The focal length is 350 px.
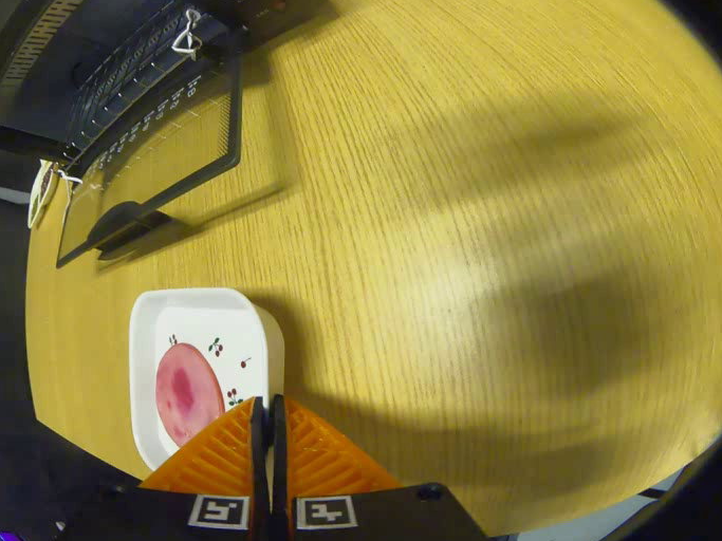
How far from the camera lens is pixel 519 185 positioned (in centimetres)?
12.9

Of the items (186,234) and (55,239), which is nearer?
(186,234)

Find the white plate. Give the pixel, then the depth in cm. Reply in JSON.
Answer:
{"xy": [243, 335], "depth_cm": 16.5}

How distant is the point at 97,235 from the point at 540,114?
28.1 centimetres

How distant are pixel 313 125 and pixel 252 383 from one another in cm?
16.0

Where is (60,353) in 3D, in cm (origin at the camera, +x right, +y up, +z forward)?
(-41.0, -14.0, 33.7)

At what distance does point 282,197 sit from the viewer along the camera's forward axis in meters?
0.179

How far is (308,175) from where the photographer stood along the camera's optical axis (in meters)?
0.173

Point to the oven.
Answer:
(142, 24)

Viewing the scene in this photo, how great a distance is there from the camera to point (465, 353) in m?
0.137

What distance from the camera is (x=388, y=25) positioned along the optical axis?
161mm

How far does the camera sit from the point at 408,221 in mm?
149

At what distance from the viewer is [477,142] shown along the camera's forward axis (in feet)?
0.448

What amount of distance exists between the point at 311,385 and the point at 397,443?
57mm

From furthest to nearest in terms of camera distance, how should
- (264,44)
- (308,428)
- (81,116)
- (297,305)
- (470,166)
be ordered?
(81,116), (264,44), (297,305), (470,166), (308,428)

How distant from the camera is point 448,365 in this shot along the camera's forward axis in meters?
0.140

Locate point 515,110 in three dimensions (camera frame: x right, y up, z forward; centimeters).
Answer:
(7.4, 7.9, 12.9)

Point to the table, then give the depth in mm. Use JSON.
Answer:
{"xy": [491, 193], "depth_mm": 134}

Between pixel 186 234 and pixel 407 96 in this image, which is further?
pixel 186 234

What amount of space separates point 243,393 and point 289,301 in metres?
0.059
